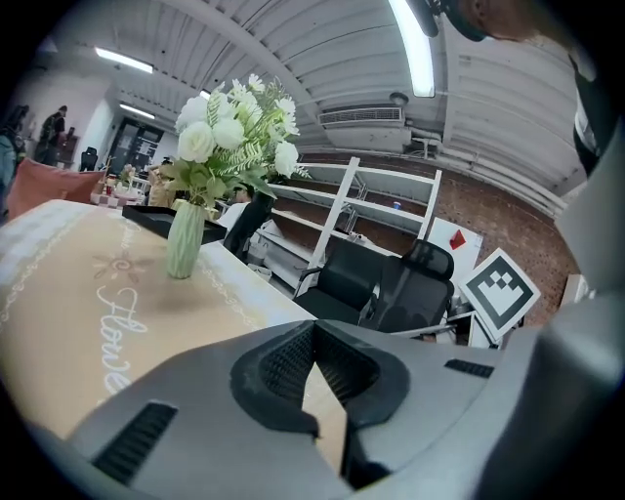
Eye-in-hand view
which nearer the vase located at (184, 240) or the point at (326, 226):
the vase located at (184, 240)
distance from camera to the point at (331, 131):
197.4 centimetres
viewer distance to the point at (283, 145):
18.6 centimetres
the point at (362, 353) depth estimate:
6.9 centimetres
